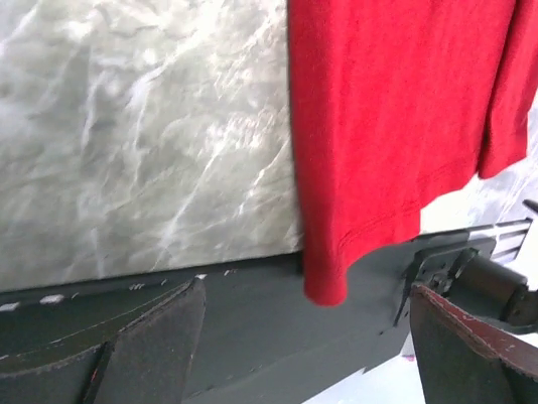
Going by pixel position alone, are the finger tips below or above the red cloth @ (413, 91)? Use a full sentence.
In the photo, the finger tips are below the red cloth @ (413, 91).
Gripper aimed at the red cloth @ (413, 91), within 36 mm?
No.
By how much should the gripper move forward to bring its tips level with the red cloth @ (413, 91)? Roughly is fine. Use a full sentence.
The gripper's remaining advance to be level with the red cloth @ (413, 91) is 0.11 m.
